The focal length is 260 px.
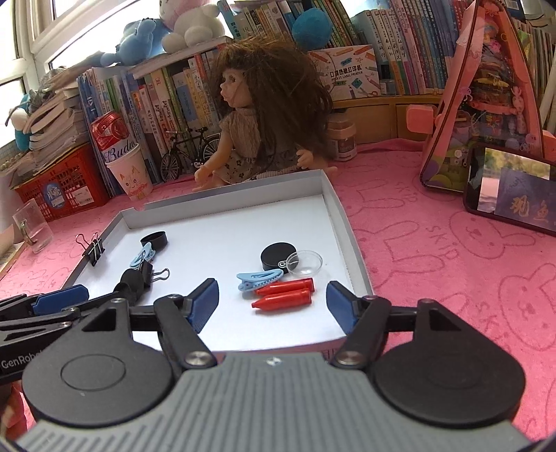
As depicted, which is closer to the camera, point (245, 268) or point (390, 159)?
point (245, 268)

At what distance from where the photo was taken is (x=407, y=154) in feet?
1.237

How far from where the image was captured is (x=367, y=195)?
0.303 metres

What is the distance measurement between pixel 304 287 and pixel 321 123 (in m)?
0.237

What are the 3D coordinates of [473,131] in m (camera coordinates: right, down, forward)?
(0.228, -0.104, 0.220)

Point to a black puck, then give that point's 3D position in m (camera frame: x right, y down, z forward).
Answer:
(278, 255), at (0.003, 0.030, 0.228)

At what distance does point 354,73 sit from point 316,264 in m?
0.341

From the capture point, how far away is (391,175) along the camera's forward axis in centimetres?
33.4

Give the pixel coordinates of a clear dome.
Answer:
[306, 262]

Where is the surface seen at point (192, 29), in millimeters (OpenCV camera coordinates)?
(-154, -361, 369)

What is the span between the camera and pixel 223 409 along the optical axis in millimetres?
40

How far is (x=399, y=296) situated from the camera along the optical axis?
17.7 cm

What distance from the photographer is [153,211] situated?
33.7cm

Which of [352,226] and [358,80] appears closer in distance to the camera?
[352,226]

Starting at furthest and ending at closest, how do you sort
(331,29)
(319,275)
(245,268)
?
(331,29)
(245,268)
(319,275)

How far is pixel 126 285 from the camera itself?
0.696 ft

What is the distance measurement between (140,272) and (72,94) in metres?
0.460

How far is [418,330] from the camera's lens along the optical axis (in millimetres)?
64

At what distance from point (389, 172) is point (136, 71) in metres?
0.493
